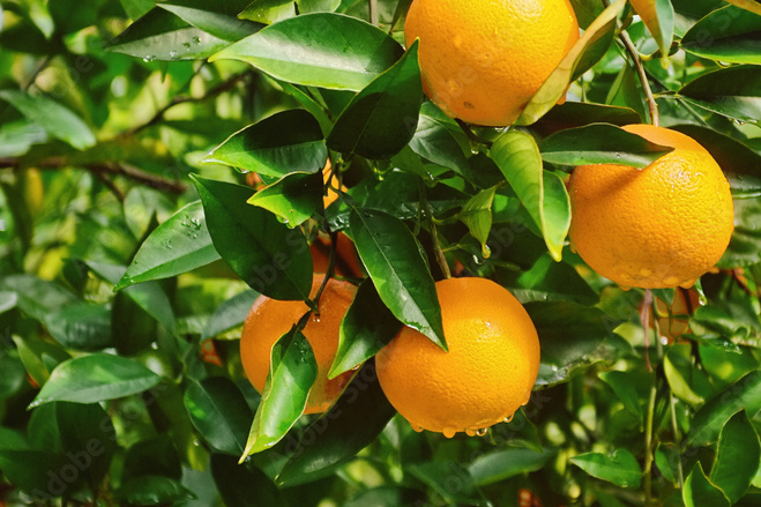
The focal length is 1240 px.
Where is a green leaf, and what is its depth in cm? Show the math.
Pixel: (319, 50)
Edges: (226, 50), (402, 52)
Span in the image = √((402 - 226)² + (52 - 50)²) = 176 px
Real span ≈ 7.6 cm
Distance from the camera = focal length · real span / span in the image = 1240 · 7.6 / 176 = 53.5 cm
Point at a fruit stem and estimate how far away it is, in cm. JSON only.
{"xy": [627, 47], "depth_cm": 59.1}
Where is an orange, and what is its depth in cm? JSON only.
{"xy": [490, 36], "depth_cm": 52.4}
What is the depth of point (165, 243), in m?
0.651
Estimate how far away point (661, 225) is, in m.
0.561
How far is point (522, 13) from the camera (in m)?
0.529
